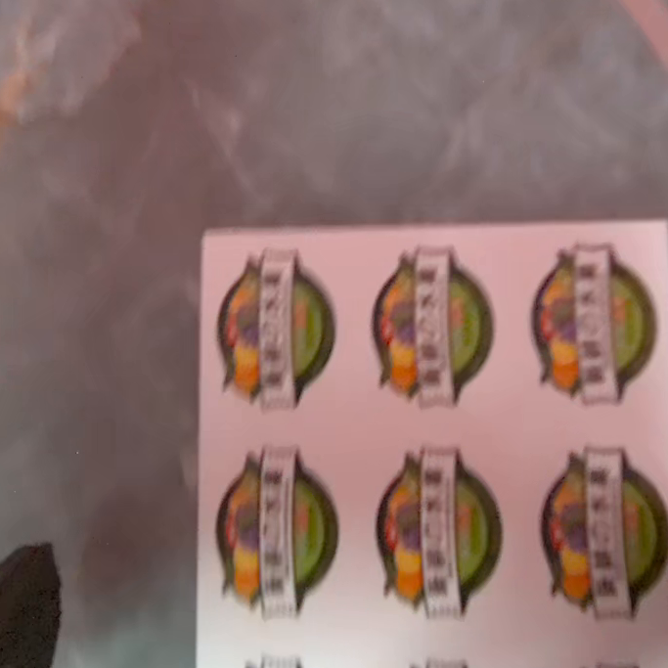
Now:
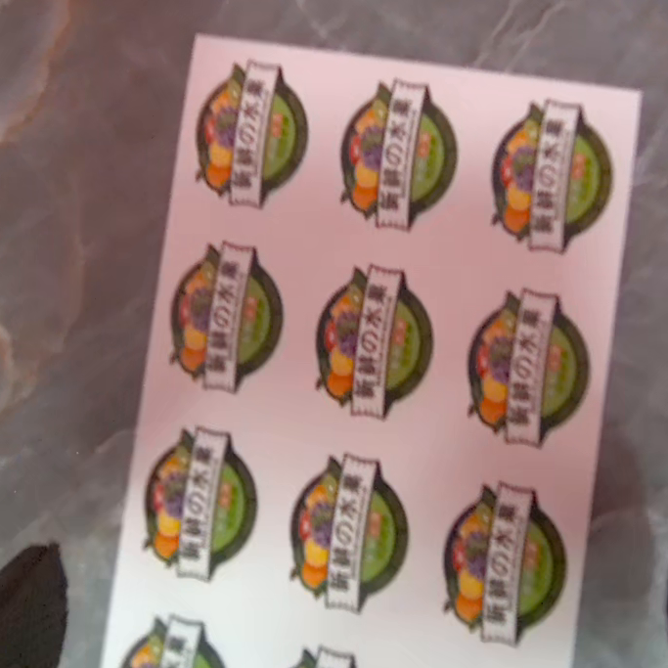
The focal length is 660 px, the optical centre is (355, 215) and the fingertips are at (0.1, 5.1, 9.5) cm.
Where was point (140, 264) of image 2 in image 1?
[34, 401]
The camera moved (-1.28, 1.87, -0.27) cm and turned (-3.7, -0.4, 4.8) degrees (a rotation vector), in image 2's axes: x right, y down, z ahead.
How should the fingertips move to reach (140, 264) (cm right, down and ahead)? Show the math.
Same point in image 1: (34, 401)
Lens distortion: small
Corrected for the turn = (34, 401) rotated by (3.7, 0.4, -4.8) degrees = (60, 381)
Parallax in y = 381 - 264 = 117 px
Pixels from centre = 381 - 215 = 166 px
Depth = (focal length × move down - pixels from centre × move ahead) / parallax = (660 × 1.87 - 166 × (-0.27)) / 117 = (1234.2 - (-44.82)) / 117 = 1279.02 / 117 = 10.9 cm
Right of the camera = (x - centre x) × depth / focal length = (140 - 355) × 10.9 / 660 = -3.6 cm
Down from the camera = (y - centre y) × depth / focal length = (264 - 215) × 10.9 / 660 = 0.8 cm
From the fingertips = (right, down, depth) - fingertips = (-3.6, 0.8, 10.9) - (0.1, 5.1, 9.5) = (-3.7, -4.3, 1.4) cm
Between the fingers? no
